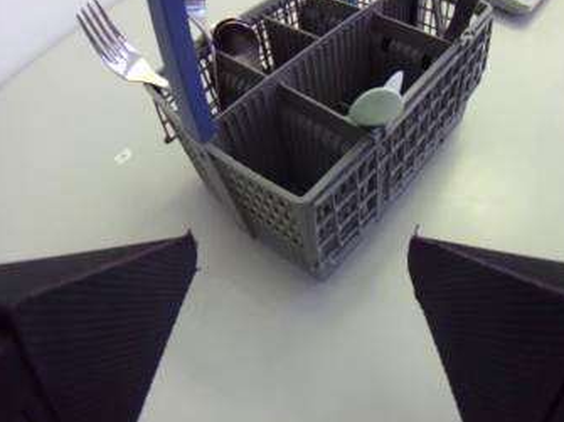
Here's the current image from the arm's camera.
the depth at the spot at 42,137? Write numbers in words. sixteen inches
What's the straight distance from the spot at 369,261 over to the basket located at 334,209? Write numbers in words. four inches
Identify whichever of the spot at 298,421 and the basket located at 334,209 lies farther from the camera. the spot at 298,421
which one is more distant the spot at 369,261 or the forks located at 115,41 the spot at 369,261
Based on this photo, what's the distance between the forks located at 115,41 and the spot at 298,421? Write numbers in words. eleven inches
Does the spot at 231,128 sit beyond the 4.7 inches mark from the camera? yes
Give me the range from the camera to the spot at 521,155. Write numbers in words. eleven inches
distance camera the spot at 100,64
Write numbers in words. nineteen inches
